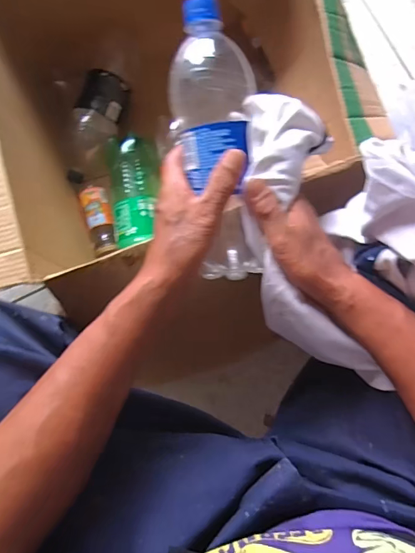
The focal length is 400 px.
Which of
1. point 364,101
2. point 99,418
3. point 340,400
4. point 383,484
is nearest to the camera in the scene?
point 99,418

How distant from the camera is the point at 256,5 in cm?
77.2

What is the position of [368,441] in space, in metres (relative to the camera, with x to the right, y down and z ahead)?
(0.162, 0.165, 0.400)

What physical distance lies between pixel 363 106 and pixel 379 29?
18.17 inches

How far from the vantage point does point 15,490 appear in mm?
278

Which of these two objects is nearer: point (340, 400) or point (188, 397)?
point (340, 400)

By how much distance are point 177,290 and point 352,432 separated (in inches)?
9.51

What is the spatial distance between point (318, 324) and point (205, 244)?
0.131 metres

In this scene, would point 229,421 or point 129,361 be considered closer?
point 129,361

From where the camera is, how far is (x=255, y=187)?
0.343 m

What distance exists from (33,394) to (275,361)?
21.51 inches

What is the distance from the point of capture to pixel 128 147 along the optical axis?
2.545ft

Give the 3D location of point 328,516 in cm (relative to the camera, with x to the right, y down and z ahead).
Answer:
(10.4, 20.4, 34.2)

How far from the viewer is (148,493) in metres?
0.374

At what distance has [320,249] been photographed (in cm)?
34.8

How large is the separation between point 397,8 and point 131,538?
1.160 m

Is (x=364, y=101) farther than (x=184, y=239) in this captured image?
Yes

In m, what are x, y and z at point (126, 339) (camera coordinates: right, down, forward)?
(-0.066, 0.051, 0.325)

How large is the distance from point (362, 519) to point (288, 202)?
0.275m

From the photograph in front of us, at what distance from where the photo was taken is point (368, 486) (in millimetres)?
367

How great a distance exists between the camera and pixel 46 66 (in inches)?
33.16

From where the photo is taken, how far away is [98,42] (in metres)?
0.822

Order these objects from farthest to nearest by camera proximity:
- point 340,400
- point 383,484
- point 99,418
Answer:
point 340,400 > point 383,484 > point 99,418
